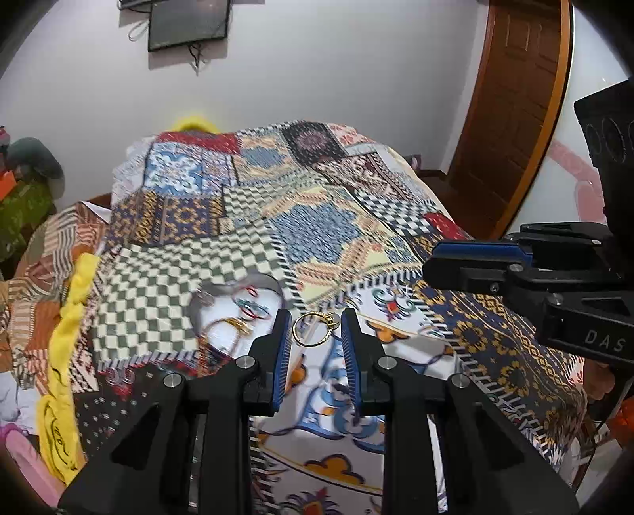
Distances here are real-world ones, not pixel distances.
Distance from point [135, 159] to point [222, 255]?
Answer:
366 millimetres
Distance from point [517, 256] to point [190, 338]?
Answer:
288 millimetres
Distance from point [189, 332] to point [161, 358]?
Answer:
46 millimetres
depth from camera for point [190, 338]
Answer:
229 millimetres
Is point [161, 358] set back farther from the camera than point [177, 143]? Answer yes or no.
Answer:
No
